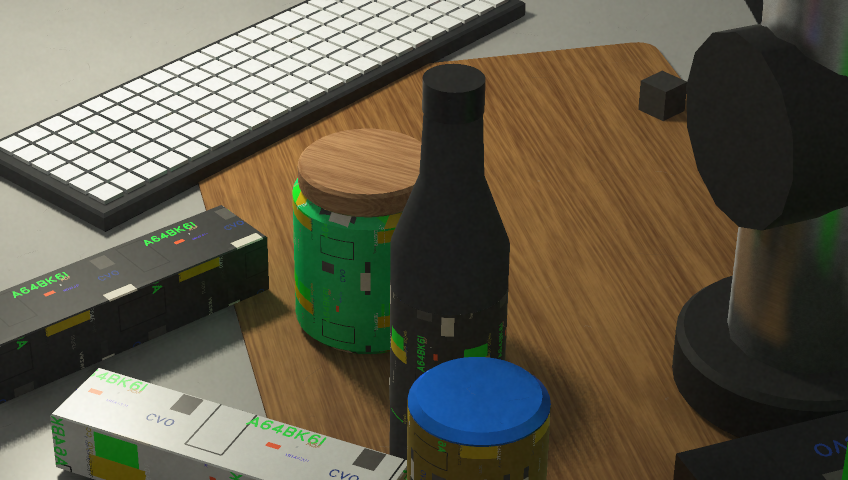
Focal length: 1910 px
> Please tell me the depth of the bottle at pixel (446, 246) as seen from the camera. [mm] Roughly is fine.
about 931 mm
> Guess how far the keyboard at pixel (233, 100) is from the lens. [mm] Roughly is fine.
about 1349 mm
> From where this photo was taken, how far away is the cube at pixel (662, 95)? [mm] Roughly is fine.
about 1350 mm
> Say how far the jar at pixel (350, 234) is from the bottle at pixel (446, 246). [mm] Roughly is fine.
about 144 mm
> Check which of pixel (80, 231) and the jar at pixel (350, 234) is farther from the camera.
pixel (80, 231)
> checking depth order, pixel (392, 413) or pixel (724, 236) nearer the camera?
pixel (392, 413)
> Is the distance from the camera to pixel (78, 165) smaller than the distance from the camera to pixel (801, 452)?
no
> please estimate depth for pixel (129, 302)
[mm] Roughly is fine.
about 1100 mm
